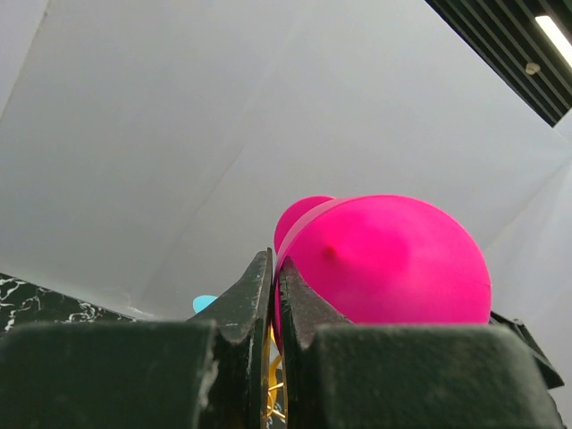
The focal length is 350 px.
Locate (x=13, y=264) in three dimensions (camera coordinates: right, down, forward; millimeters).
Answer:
(-577, 105, 751)

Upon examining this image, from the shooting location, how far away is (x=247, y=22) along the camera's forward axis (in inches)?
26.61

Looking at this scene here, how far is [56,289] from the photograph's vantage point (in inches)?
30.68

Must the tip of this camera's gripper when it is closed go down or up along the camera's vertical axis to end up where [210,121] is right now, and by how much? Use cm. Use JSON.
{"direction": "up", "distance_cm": 21.9}

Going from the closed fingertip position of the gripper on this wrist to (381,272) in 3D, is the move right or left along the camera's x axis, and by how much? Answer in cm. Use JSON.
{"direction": "right", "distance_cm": 5.1}

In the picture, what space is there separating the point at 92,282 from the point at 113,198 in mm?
218

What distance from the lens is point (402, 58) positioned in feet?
2.527

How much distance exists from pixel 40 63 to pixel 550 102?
12.944ft

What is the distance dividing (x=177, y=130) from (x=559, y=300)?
936 mm

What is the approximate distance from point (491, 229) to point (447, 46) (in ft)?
1.764

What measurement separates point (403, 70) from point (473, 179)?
0.367 metres

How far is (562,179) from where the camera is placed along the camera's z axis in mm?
929

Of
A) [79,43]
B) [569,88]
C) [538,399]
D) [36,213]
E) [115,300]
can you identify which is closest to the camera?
[538,399]

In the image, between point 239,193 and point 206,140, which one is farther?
point 239,193

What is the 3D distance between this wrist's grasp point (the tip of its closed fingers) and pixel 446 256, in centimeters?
7.9

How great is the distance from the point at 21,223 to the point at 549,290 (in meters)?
1.197

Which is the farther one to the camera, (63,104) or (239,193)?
(239,193)

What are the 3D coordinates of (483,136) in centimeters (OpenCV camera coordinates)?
(52.3, -20.7, 89.0)

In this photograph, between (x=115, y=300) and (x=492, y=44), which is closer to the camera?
(x=115, y=300)

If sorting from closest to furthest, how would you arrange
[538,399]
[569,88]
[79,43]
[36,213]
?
1. [538,399]
2. [79,43]
3. [36,213]
4. [569,88]

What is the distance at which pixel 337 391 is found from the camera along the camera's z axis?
1.17 inches

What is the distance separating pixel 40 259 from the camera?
0.761 meters

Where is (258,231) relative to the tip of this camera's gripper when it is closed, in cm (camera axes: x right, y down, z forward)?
(-4.9, 1.9, 72.2)

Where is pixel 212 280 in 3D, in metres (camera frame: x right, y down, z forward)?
(-0.171, 0.161, 0.891)

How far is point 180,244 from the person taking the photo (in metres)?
0.834

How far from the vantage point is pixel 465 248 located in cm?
15.5

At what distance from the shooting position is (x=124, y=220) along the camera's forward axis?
77.6 centimetres
